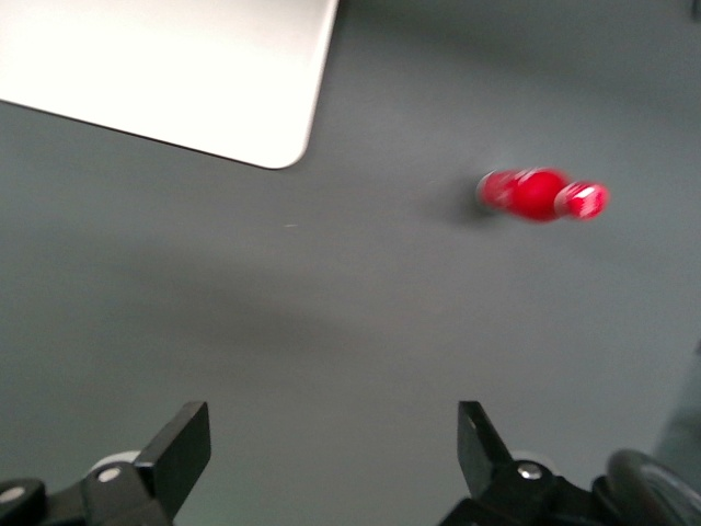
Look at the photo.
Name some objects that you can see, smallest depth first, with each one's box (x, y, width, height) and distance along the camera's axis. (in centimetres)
red bottle: [478, 168, 131, 54], 34.6 cm
silver laptop: [0, 0, 337, 169], 44.9 cm

